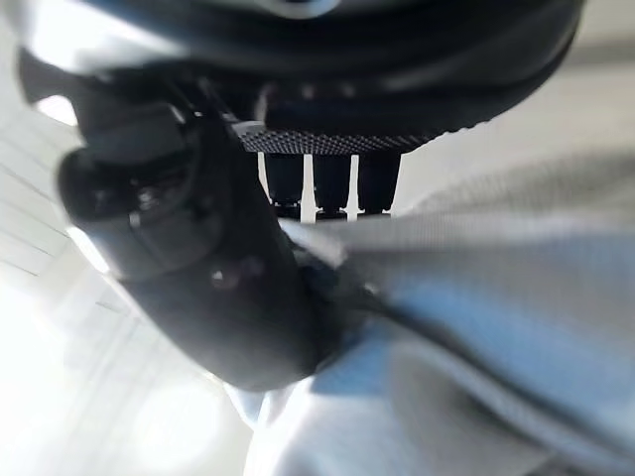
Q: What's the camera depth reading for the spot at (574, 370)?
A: 71 millimeters
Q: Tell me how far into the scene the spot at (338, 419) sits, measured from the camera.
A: 80 millimeters
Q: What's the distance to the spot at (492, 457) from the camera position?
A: 73 millimeters
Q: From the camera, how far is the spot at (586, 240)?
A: 82 millimeters
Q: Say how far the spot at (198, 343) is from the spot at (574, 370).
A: 89 millimeters
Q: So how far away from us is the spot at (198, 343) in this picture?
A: 71 millimeters
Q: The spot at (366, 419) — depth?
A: 78 millimeters
